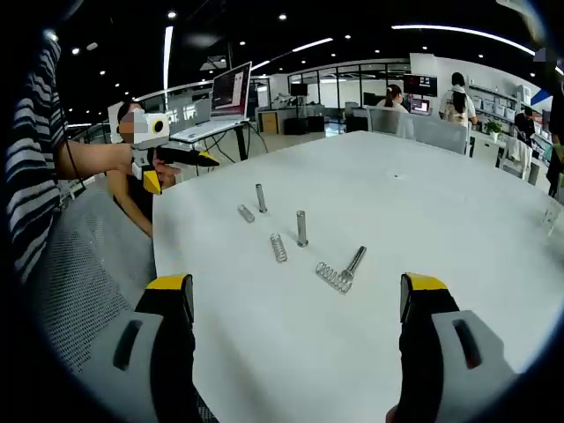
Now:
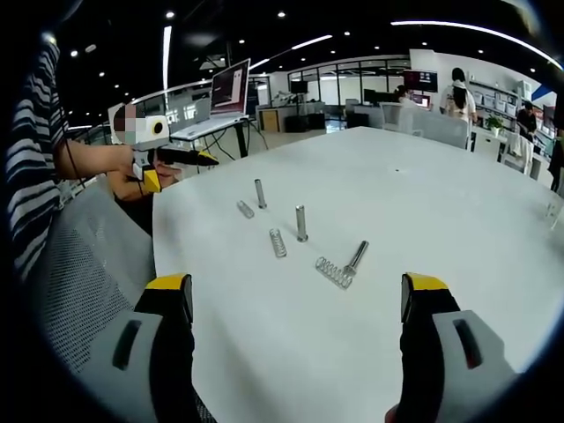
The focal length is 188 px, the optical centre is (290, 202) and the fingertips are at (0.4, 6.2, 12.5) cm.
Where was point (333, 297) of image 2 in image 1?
[332, 301]
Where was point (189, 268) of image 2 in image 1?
[190, 271]
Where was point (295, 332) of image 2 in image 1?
[295, 335]
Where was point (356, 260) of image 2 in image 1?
[354, 264]
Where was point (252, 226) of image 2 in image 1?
[253, 231]
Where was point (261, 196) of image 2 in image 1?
[261, 201]
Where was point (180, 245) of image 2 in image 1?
[180, 248]
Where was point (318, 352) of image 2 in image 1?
[318, 354]
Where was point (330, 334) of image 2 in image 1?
[329, 337]
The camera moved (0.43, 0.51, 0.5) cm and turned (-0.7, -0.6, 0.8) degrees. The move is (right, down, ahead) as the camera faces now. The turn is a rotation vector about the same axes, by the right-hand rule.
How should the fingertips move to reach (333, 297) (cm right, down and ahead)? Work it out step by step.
Same point in image 1: (332, 301)
Lens distortion: too large to triangulate
Estimated depth: about 18.8 cm
Right of the camera: about 4.9 cm
Down from the camera: about 10.7 cm
Offset = (right, down, depth) - fingertips = (4.9, 10.7, 18.8) - (0.4, 6.2, 12.5) = (4.5, 4.5, 6.3) cm
Would closing now pinch that exact spot? no
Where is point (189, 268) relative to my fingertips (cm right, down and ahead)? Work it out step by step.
Same point in image 1: (190, 271)
Lens distortion: too large to triangulate
Estimated depth: about 24.4 cm
Right of the camera: about -15.3 cm
Down from the camera: about 10.0 cm
Offset = (right, down, depth) - fingertips = (-15.3, 10.0, 24.4) - (0.4, 6.2, 12.5) = (-15.7, 3.8, 11.9) cm
Would closing now pinch that exact spot? no
